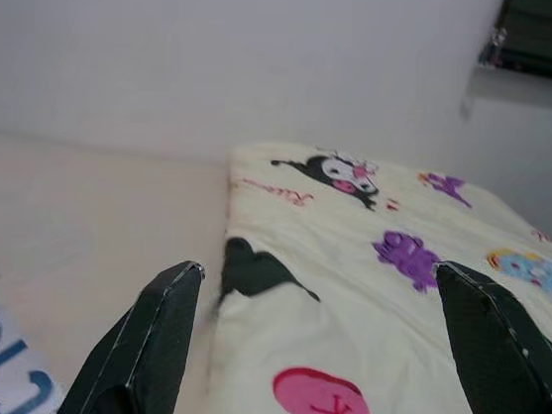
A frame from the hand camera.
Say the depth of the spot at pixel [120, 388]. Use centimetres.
6.8
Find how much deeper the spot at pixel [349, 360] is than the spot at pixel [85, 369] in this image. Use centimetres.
26.6
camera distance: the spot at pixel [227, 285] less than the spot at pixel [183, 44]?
Yes.
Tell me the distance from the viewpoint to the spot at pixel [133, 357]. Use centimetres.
7.3
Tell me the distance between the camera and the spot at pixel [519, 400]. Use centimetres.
7.0
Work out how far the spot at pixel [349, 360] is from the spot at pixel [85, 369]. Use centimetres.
30.0
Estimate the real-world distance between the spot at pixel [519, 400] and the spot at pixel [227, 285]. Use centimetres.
38.7
